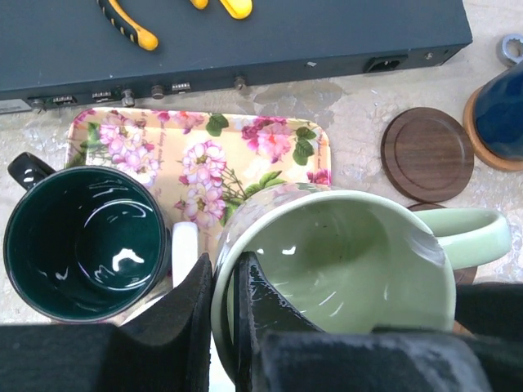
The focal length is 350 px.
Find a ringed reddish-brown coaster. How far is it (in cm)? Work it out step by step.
Pixel: (428, 158)
Edge pixels: (405, 112), (448, 198)
Span in pixels = √((448 - 405)² + (198 - 112)²) = 96 px
Physical span ≈ 8.7 cm
Depth = focal length · physical span / span in pixels = 350 · 8.7 / 96 = 31.7 cm
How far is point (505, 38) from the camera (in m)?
0.342
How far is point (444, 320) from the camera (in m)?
0.127
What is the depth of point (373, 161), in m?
0.319
